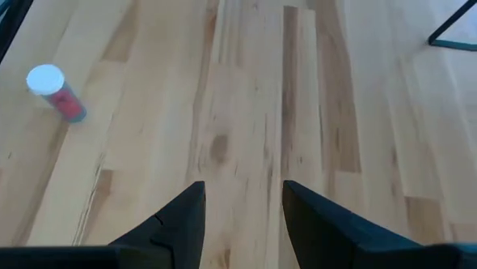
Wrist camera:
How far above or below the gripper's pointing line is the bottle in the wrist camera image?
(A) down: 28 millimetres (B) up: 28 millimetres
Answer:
B
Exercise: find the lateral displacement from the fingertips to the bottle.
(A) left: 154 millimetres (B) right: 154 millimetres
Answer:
A
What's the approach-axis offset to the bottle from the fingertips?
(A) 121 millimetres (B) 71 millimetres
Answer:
A
